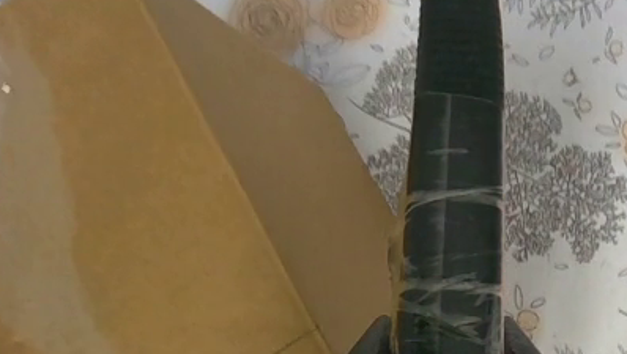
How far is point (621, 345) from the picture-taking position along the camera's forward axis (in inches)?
10.80

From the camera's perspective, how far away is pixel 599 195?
0.28 m

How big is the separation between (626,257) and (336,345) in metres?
0.17

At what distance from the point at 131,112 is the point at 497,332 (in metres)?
0.11

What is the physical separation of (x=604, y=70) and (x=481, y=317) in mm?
221

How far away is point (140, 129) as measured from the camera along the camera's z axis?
0.17 metres

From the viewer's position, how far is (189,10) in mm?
202

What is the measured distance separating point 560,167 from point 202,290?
7.34 inches

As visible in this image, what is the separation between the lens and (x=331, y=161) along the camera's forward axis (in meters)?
0.26

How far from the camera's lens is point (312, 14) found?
33.8 cm

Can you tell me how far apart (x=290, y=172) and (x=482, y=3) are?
3.47 inches

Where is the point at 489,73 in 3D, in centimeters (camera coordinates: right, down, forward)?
(3.4, -2.0, 13.1)

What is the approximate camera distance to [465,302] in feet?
0.35

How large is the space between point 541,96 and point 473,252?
0.680 feet

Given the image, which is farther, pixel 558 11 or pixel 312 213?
pixel 558 11

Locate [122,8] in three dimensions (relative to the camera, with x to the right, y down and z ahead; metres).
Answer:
(-0.044, -0.039, 0.178)

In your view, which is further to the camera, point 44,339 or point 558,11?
point 558,11

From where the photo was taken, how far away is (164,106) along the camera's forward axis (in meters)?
0.17

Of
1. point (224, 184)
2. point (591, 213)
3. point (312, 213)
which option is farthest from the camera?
point (591, 213)

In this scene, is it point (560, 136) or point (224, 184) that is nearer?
point (224, 184)

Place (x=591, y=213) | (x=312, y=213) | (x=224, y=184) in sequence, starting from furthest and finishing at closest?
(x=591, y=213) > (x=312, y=213) > (x=224, y=184)

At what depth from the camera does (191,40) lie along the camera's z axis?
19.1 centimetres

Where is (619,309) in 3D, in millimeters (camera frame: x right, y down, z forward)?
(133, 57, 276)
